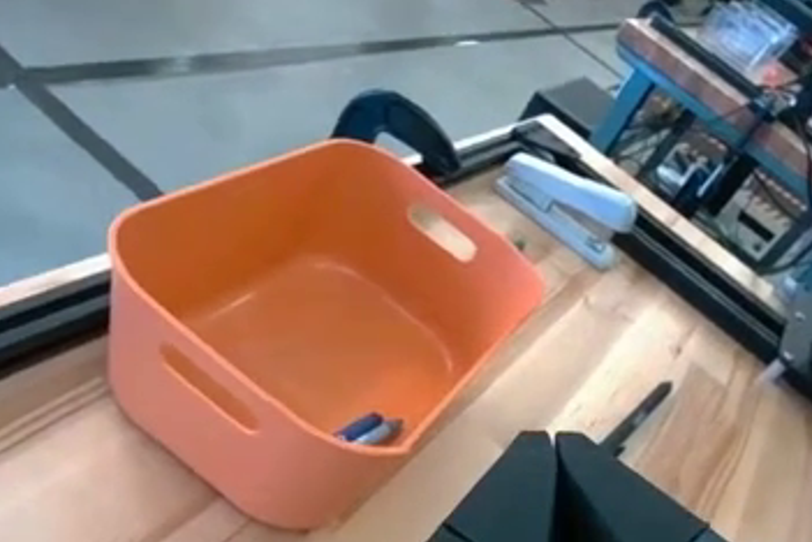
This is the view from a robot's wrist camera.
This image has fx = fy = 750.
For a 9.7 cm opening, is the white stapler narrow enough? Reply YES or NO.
YES
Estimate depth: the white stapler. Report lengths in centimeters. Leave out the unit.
64.3
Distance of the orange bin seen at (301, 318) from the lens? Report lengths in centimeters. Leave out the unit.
41.5
